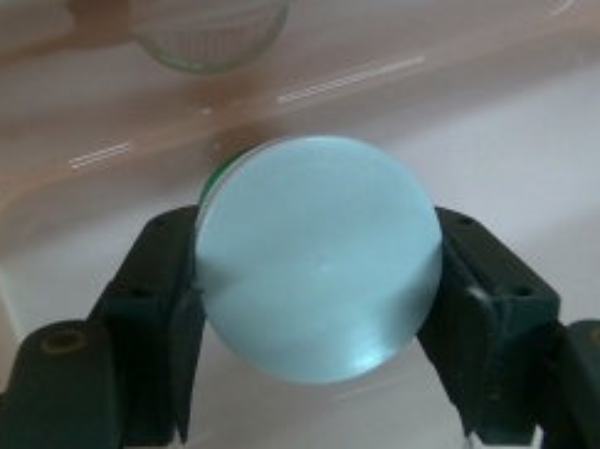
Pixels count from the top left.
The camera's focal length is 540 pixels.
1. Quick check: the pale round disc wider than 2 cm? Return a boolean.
true
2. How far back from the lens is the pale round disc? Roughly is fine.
about 9 cm
